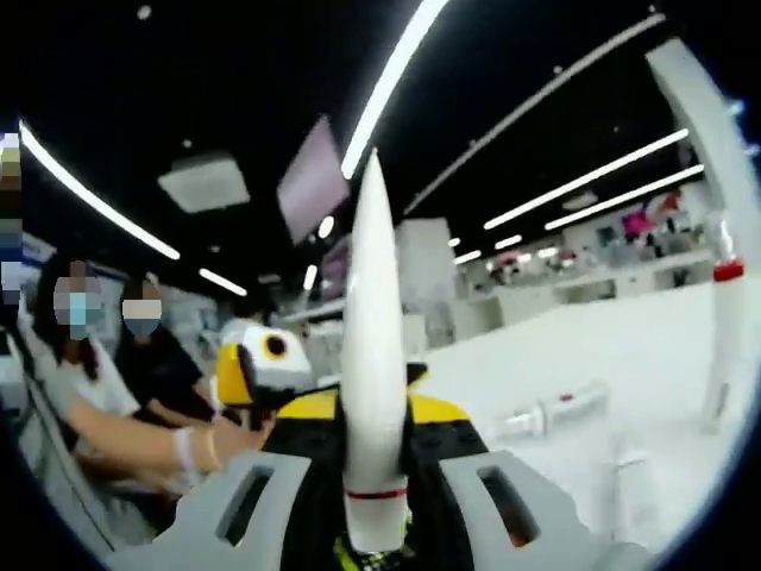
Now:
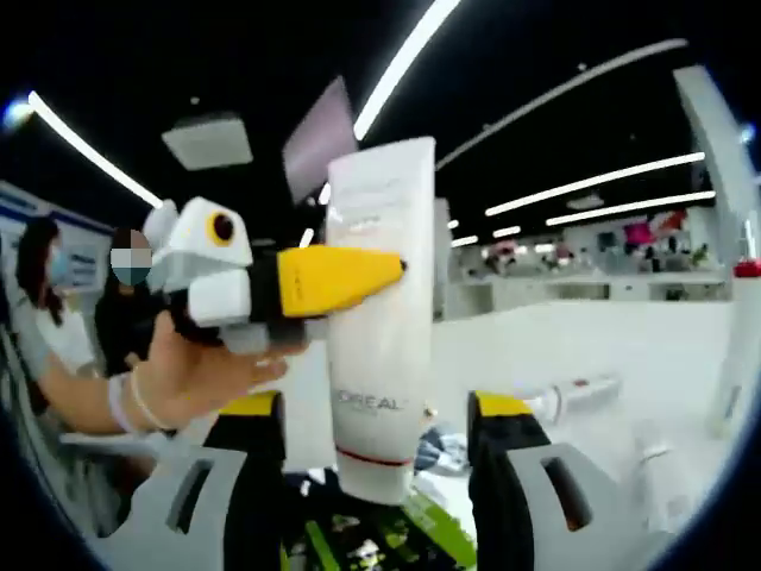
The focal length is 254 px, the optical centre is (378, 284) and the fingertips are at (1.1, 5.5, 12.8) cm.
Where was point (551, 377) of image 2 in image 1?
[542, 393]
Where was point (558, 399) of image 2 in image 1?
[543, 414]
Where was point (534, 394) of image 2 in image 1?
[521, 411]
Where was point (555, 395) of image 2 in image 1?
[540, 411]
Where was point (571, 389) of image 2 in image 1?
[556, 404]
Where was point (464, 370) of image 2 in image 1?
[462, 394]
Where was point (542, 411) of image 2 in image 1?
[529, 427]
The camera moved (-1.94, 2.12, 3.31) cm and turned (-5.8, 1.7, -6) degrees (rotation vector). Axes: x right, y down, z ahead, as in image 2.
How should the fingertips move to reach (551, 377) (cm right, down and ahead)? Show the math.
Same point in image 1: (542, 393)
Lens distortion: too large to triangulate
Estimated depth ≈ 24.4 cm
Right of the camera ≈ 21.4 cm
Down from the camera ≈ 11.6 cm
Offset = (right, down, depth) - fingertips = (21.4, 11.6, 24.4) - (1.1, 5.5, 12.8) = (20.3, 6.1, 11.6) cm
Would the fingertips close on that exact spot? no
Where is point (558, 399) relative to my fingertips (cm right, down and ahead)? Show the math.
Same point in image 1: (543, 414)
Lens distortion: too large to triangulate
Estimated depth ≈ 15.7 cm
Right of the camera ≈ 15.2 cm
Down from the camera ≈ 9.7 cm
Offset = (right, down, depth) - fingertips = (15.2, 9.7, 15.7) - (1.1, 5.5, 12.8) = (14.1, 4.2, 2.9) cm
Would the fingertips close on that exact spot? no
